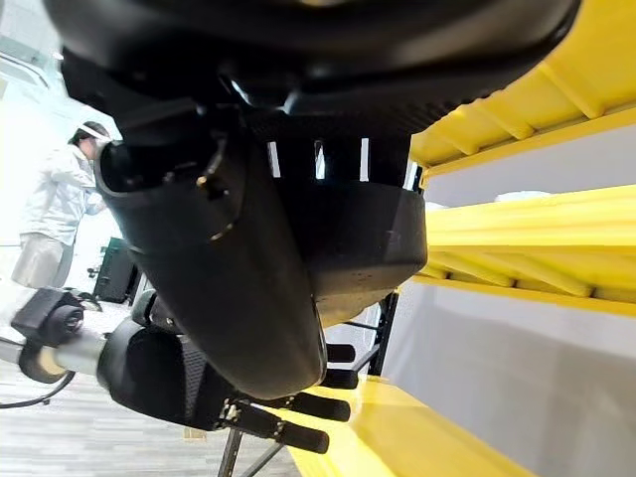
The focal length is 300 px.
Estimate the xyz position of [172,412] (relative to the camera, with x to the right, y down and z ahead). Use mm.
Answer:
(-111, 128, 232)

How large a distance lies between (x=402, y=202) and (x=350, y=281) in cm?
3.1

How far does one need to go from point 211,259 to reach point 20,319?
0.29 m

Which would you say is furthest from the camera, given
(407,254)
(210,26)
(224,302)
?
(407,254)

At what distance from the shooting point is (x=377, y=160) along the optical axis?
11.3 centimetres

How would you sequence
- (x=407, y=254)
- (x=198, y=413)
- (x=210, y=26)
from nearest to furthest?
(x=210, y=26) → (x=407, y=254) → (x=198, y=413)

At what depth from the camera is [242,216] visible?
0.202 feet

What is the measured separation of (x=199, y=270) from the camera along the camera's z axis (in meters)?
0.06

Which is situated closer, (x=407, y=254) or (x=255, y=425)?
(x=407, y=254)

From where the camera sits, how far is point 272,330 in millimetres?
83

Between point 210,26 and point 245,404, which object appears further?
point 245,404

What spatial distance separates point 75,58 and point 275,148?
0.06 metres

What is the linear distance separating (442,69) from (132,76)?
0.05 metres

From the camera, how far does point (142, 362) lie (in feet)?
0.77

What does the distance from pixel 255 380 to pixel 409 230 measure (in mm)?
69

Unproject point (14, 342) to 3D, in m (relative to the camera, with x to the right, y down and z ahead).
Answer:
(-0.254, 0.081, 0.249)

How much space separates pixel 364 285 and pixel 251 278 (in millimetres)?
44

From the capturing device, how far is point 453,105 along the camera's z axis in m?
0.06

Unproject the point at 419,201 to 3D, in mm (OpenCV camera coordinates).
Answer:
(35, -16, 102)

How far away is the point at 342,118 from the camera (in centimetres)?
6.6

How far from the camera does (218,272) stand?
6.4 cm

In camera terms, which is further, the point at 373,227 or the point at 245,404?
the point at 245,404

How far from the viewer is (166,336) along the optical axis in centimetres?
23.8
